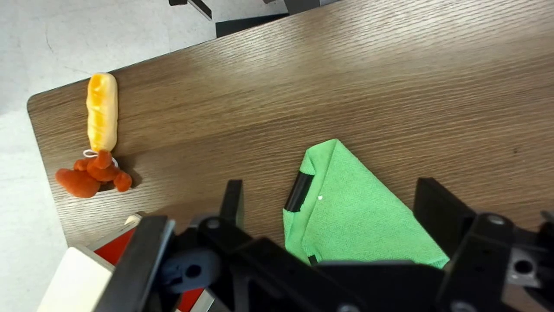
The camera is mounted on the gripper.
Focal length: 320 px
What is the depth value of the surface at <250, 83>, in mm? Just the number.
370
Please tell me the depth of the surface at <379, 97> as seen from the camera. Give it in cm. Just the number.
34.7
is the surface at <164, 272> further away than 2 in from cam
yes
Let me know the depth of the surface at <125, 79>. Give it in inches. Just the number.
15.7
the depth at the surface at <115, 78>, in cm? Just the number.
40.1
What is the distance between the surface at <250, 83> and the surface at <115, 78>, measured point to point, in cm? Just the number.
17.6
